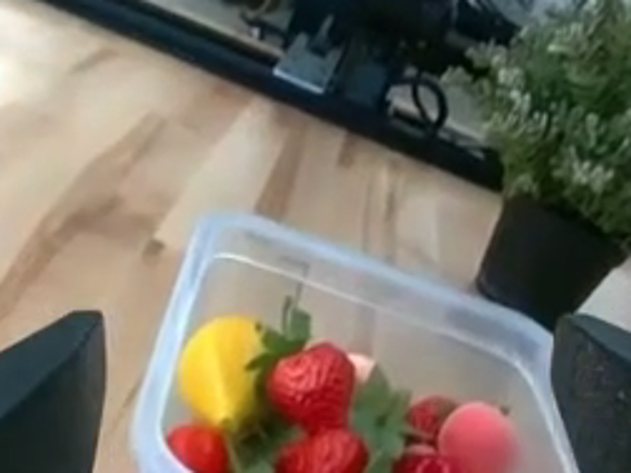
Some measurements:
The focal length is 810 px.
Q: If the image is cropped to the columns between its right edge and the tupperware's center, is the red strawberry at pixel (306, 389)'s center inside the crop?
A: No.
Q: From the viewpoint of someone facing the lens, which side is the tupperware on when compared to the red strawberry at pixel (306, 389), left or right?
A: Left.
